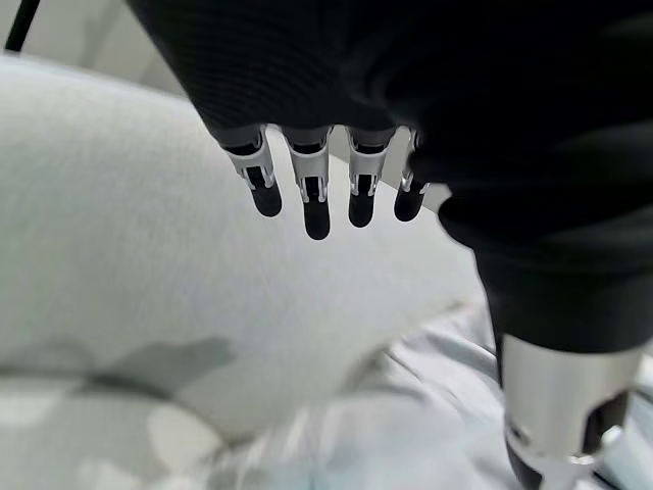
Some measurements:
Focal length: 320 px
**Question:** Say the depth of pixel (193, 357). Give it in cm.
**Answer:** Depth: 30.9cm.

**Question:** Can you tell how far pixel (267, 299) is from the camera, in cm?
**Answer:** Approximately 32.9cm.

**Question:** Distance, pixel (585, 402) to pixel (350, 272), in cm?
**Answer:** Estimated: 29.0cm.

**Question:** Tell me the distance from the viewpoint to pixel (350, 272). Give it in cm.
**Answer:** Approximately 35.6cm.

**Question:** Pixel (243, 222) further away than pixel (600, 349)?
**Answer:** yep

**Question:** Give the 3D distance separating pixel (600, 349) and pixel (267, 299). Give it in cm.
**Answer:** Best guess: 29.4cm.

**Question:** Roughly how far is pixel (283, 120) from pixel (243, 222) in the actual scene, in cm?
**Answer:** It's about 23.3cm.

